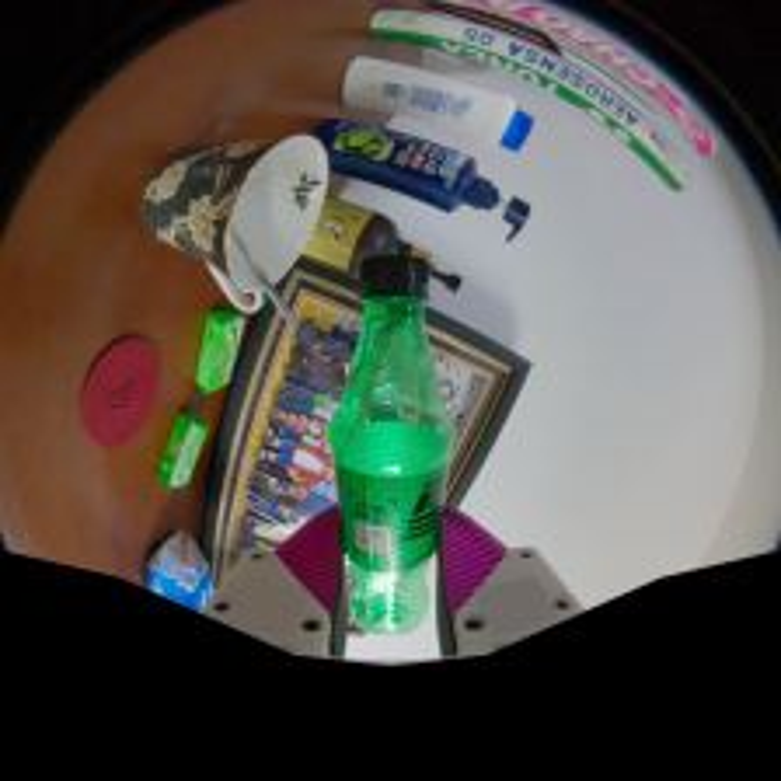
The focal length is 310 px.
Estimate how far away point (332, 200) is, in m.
0.255
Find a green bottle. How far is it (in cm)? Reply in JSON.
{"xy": [392, 430], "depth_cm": 10.3}
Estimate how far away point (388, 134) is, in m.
0.226
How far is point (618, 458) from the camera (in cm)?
48.3
